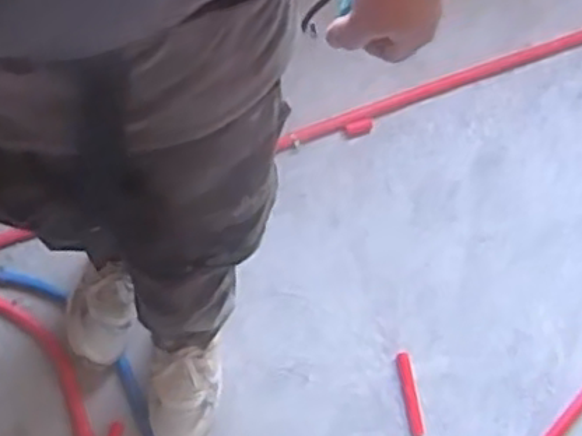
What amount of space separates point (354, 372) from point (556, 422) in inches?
13.80

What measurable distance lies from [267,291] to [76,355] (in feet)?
1.118

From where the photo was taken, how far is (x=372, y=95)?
1.576m

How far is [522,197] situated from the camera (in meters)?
1.541

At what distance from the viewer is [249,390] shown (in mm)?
1384

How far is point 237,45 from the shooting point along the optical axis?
55.8cm

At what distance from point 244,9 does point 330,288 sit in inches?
37.27

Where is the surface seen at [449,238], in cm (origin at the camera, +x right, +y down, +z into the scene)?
(27.7, 4.1, 151.5)

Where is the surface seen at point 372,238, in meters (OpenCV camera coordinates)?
(0.139, 0.040, 1.490)

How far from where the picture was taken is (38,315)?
4.517ft

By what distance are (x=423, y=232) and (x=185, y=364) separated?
0.498m

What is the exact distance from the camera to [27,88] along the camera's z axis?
511mm

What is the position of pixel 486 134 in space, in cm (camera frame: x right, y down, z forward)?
(34.9, -14.6, 156.6)

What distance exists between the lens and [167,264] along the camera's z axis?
79.3 centimetres

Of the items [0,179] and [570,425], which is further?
[570,425]

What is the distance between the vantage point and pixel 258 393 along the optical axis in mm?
1384

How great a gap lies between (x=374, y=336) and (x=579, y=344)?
0.358 metres

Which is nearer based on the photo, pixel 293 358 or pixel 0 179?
pixel 0 179

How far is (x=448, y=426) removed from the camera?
1.410m

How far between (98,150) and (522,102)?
1.172 m
